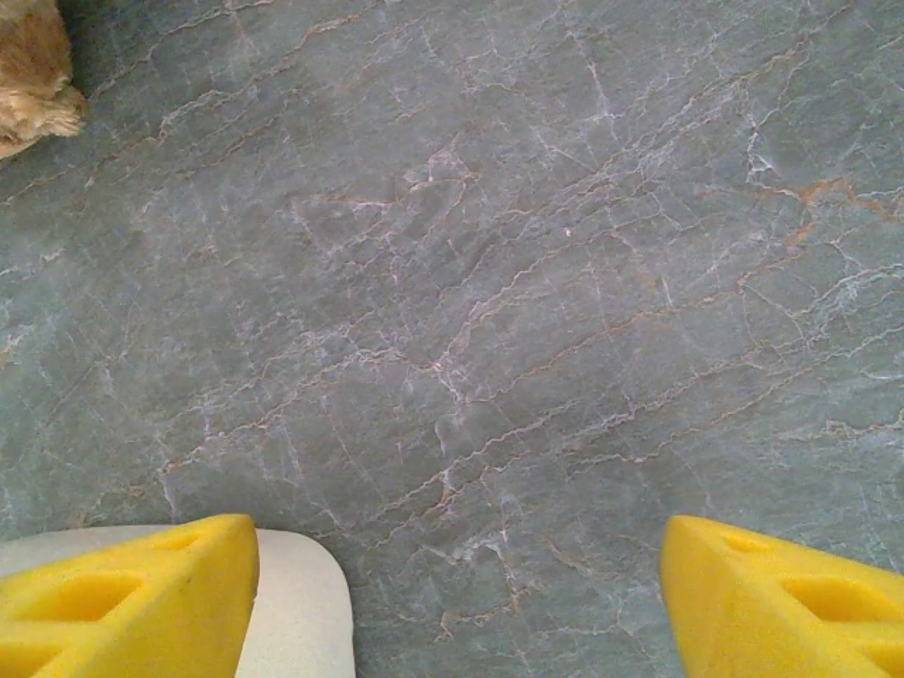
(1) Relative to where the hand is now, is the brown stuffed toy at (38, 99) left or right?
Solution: From what I can see, left.
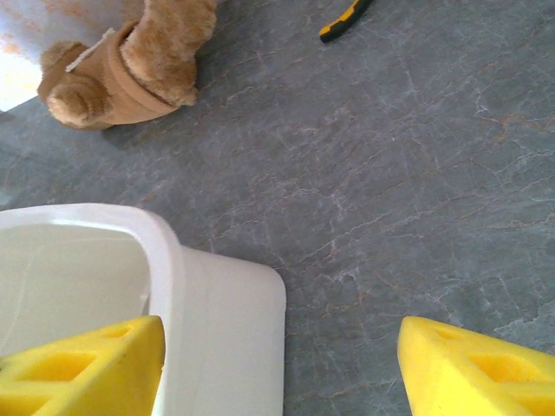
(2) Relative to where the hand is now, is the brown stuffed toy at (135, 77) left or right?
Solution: From what I can see, left.
